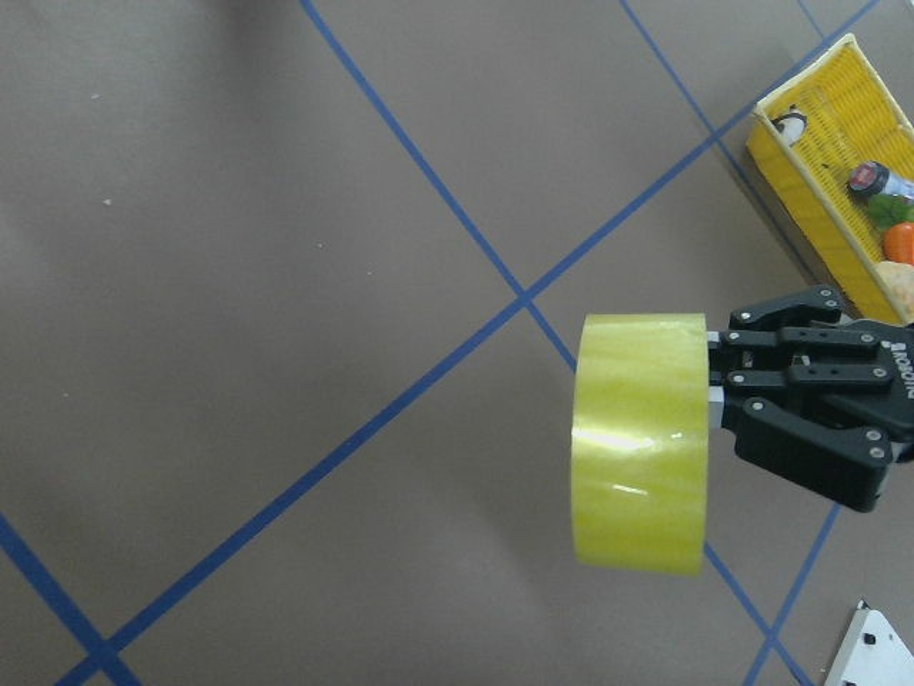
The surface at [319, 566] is 0.00 m above the work surface.
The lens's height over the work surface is 0.46 m.
